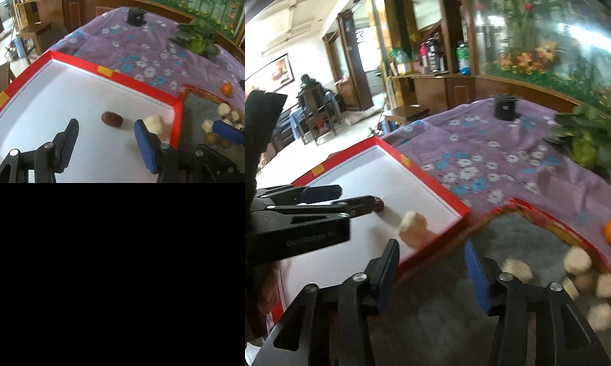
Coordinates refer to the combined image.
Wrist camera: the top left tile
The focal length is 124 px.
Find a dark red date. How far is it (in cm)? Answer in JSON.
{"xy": [112, 119], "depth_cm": 16.0}
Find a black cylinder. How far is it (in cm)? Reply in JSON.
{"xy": [135, 15], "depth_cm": 35.5}
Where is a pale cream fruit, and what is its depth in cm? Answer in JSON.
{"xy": [154, 122], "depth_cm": 14.6}
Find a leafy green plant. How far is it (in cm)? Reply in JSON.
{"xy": [198, 39], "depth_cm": 27.4}
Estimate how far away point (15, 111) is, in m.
0.16
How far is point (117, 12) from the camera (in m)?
0.45
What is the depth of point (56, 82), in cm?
20.3
